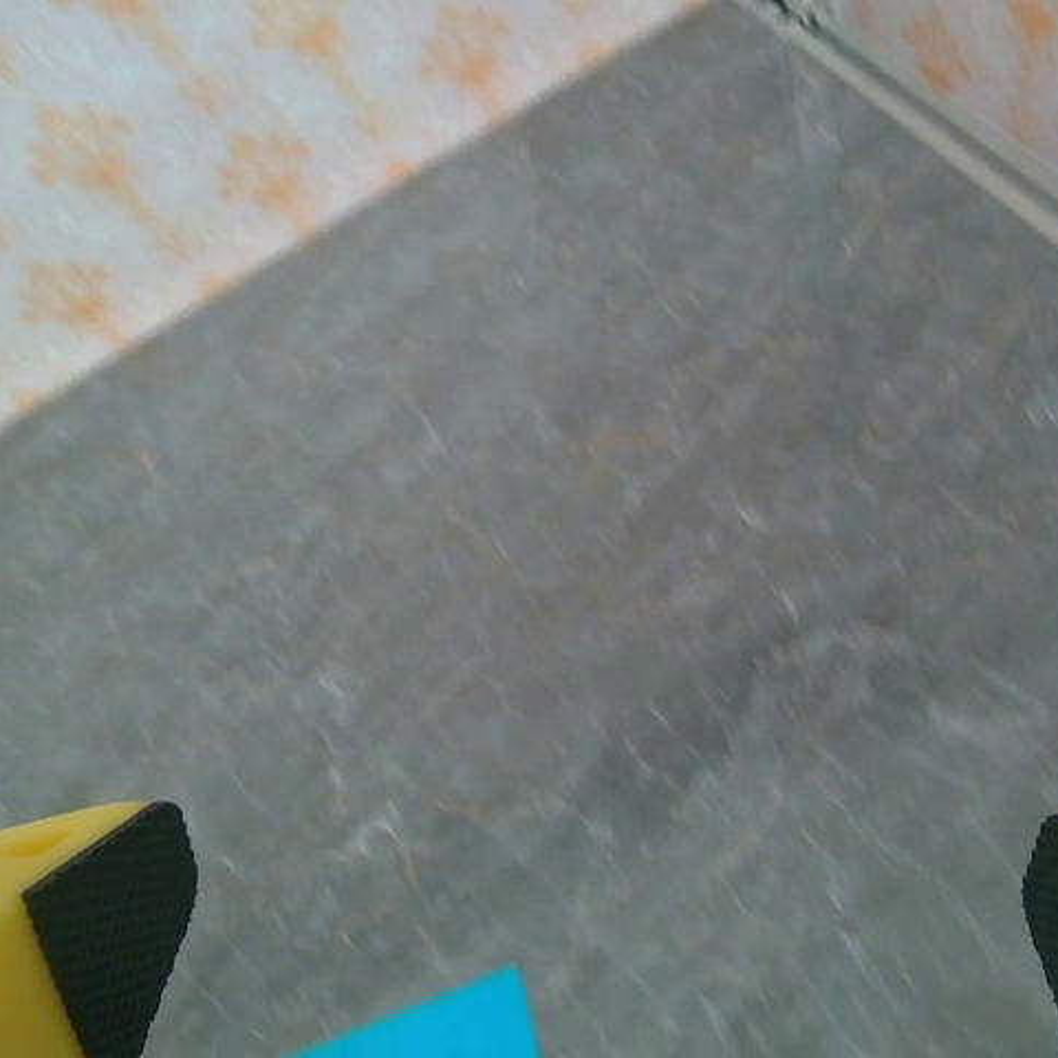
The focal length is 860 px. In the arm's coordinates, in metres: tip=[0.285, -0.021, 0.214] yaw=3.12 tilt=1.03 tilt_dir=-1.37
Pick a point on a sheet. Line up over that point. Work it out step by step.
Sheet: at (435, 1026)
Spot straight below the gripper: (841, 966)
Gap right in the image ≈ -0.134 m
Gap up in the image ≈ -0.016 m
Image right, in the arm's axes = (cos(yaw), sin(yaw)) = (cos(3.12), sin(3.12)) = (-1.000, 0.022)
Image up, in the arm's axes = (-sin(yaw), cos(yaw)) = (-0.022, -1.000)
Move = gap right × image right + gap up × image up = -0.134 × (-1.000, 0.022) + (-0.016) × (-0.022, -1.000) = (0.134, 0.013) m
Target = tip + move = (0.285, -0.021) + (0.134, 0.013) = (0.419, -0.008) m
Distance to move = √(0.134² + 0.013²) = 0.135 m
Lined up before moving (within 0.02 m)? 0.135 ≥ 0.02, so no
